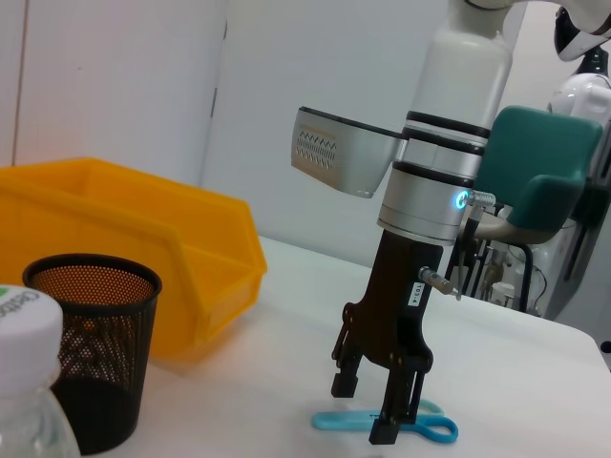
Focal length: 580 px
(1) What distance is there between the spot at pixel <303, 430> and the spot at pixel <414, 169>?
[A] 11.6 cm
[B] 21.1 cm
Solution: [B]
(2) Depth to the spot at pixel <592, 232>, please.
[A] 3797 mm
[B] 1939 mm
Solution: [B]
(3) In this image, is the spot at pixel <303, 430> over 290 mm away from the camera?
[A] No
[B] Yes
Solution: [B]
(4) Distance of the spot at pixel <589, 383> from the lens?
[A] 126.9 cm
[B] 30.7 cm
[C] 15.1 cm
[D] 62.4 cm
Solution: [D]
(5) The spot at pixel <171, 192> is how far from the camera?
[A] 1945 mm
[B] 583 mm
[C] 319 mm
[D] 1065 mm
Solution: [B]
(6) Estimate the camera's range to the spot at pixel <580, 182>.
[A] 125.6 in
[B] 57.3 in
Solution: [B]
